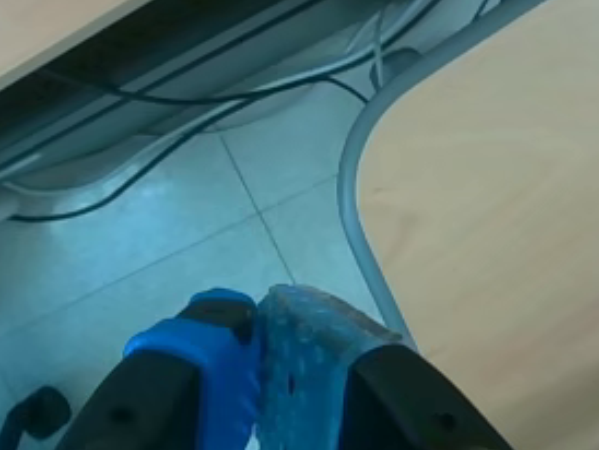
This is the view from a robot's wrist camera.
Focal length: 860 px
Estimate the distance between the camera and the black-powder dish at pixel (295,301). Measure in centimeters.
I don't see any black-powder dish in this image.
How far does point (57,127) lie from the point of view of this shot? Measure in centimeters.
around 59.1cm
How much distance separates the camera from point (230,1)? Measure in centimeters.
around 52.8cm
